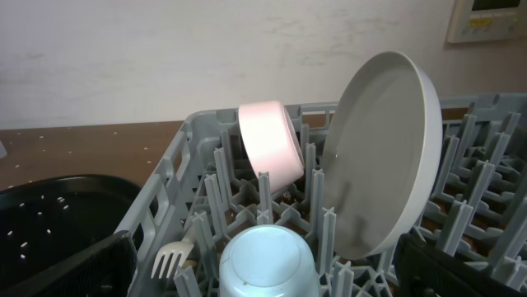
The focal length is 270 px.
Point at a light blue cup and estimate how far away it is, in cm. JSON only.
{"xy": [266, 262], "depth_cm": 15.9}
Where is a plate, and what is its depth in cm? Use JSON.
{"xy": [381, 155], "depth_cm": 25.0}
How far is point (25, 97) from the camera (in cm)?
63.7
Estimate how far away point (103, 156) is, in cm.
51.7
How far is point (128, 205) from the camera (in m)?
0.369
